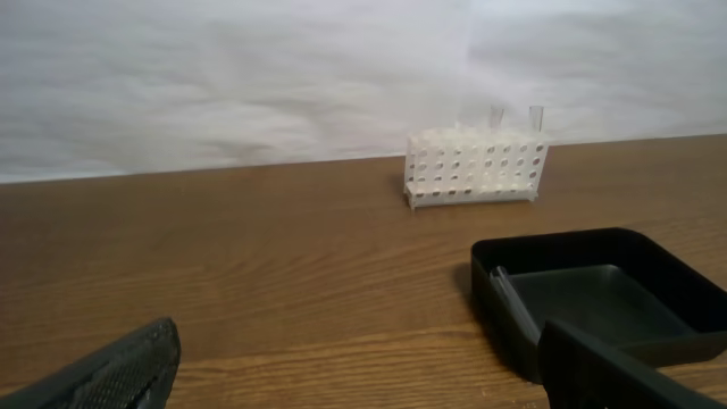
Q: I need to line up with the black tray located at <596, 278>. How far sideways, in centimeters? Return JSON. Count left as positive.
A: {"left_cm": -23.7}
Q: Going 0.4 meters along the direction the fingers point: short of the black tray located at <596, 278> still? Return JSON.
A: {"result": false}
